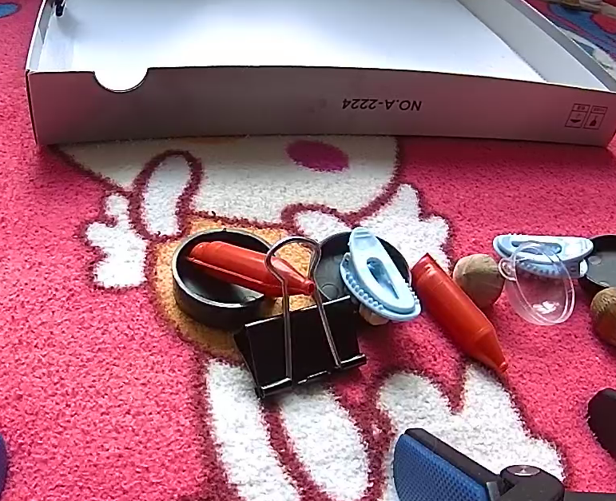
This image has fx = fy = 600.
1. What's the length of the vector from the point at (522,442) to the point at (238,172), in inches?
5.6
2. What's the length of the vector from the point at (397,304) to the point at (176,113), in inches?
4.8
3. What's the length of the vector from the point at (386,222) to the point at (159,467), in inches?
4.9
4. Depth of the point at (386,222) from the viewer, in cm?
22.2
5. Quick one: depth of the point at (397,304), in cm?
17.1
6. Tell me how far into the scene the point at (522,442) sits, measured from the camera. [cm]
16.2
